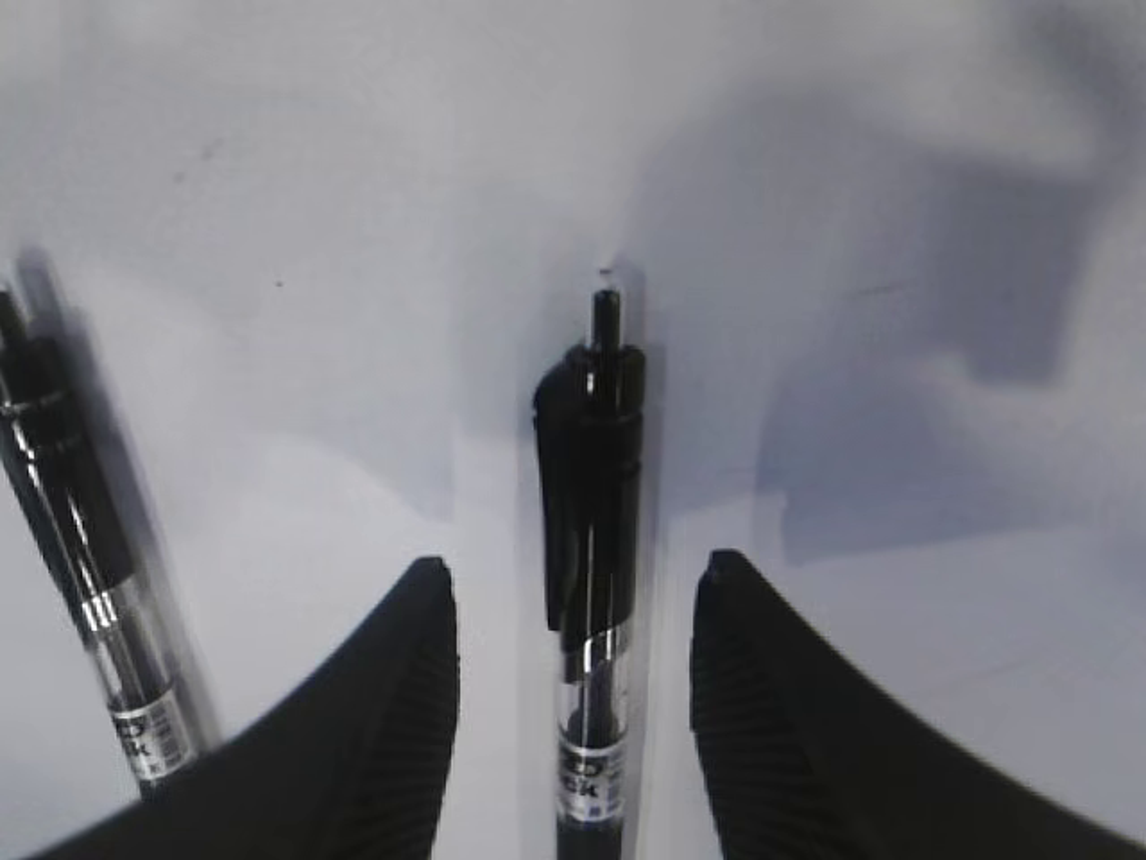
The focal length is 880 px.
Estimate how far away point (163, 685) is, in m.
0.159
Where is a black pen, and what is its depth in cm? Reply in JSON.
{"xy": [593, 592], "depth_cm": 13.2}
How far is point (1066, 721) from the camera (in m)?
0.139
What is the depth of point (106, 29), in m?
0.121
